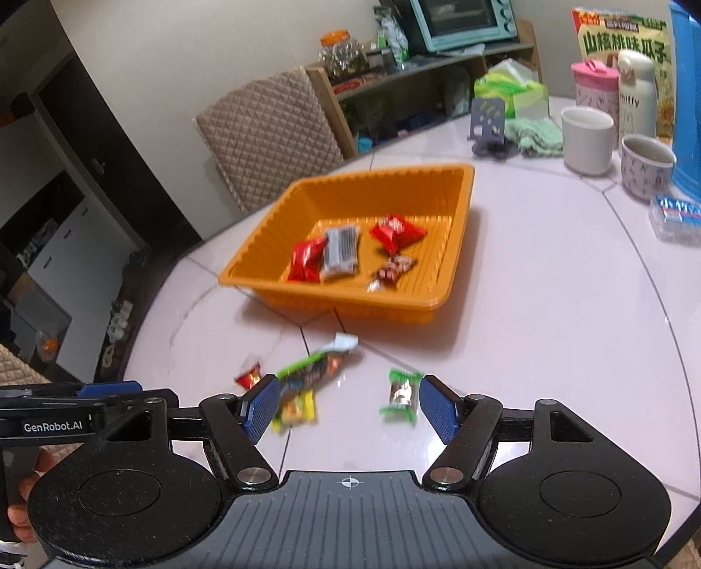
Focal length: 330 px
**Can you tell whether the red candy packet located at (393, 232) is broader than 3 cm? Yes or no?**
Yes.

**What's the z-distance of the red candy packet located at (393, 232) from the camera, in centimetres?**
37.2 cm.

